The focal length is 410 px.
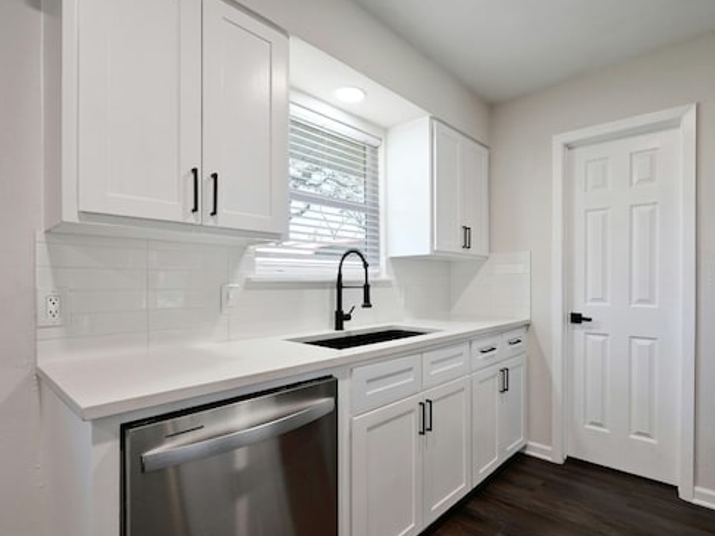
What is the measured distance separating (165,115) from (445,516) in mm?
2101

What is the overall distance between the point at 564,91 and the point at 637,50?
1.47 ft

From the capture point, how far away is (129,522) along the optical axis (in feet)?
3.13

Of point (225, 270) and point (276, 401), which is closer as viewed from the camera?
point (276, 401)

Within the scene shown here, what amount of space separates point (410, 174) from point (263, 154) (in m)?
1.17

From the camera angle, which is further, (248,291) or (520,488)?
(520,488)

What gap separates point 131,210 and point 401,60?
162 centimetres

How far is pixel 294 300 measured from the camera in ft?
6.78

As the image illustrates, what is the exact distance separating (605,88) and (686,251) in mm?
1115

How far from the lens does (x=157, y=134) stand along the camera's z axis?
1.35 meters

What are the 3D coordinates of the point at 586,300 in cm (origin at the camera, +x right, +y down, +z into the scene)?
(151, 21, 254)

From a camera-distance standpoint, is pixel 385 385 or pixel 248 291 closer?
pixel 385 385

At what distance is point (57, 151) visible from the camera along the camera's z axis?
1.25 m

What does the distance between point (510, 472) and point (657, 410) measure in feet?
3.11

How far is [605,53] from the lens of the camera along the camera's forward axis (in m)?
2.29

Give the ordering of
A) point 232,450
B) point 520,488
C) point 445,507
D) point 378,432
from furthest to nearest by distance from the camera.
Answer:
point 520,488 > point 445,507 > point 378,432 > point 232,450

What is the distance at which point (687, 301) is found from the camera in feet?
6.78

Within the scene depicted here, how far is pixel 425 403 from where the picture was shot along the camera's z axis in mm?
1777

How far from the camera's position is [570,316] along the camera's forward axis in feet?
8.49

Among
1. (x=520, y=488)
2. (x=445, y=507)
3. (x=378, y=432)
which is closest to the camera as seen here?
(x=378, y=432)

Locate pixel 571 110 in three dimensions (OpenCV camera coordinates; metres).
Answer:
(1.41, -1.03, 2.57)

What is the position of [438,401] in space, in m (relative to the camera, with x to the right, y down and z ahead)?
(0.38, 0.63, 1.86)

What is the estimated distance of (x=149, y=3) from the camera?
1.33 meters
